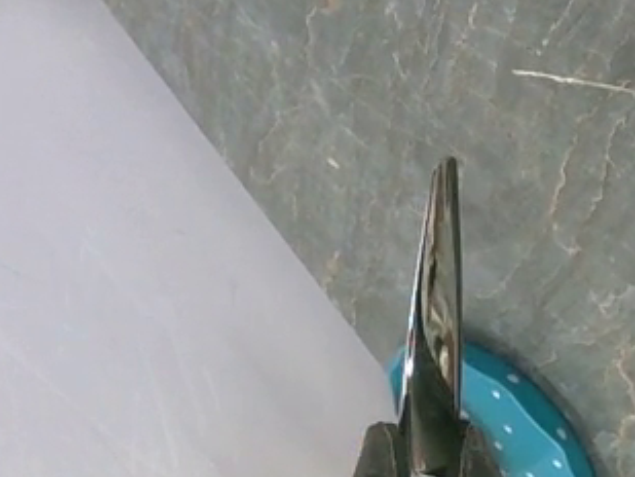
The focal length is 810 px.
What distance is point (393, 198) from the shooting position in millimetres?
537

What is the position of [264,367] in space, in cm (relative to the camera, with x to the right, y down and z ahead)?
(-4.7, 11.8, 74.2)

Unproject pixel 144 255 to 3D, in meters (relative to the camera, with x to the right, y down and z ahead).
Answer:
(-0.149, 0.018, 0.744)

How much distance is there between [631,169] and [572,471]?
0.231 meters

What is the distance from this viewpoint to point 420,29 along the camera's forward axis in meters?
0.429

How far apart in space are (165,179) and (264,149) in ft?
0.533

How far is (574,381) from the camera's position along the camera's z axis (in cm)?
48.2

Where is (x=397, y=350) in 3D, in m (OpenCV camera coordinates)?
(0.066, 0.092, 0.652)

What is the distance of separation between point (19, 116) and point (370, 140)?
37.0cm

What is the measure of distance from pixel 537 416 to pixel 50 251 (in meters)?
0.437

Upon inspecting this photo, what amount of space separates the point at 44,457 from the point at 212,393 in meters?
0.142

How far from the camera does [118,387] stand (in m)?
0.701

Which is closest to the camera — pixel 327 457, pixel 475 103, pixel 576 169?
pixel 576 169

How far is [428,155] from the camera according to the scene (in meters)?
0.481

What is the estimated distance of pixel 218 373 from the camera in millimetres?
728

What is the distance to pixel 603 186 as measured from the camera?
381mm

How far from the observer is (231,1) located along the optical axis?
0.563 meters

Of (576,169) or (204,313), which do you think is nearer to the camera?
(576,169)

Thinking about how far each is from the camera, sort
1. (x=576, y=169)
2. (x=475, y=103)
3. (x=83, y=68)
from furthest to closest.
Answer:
(x=83, y=68) → (x=475, y=103) → (x=576, y=169)

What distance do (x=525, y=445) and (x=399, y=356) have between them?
0.492 feet

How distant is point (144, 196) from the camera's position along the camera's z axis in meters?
0.762

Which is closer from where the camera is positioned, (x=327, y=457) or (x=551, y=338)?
(x=551, y=338)

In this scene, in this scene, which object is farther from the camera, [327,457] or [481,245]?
[327,457]
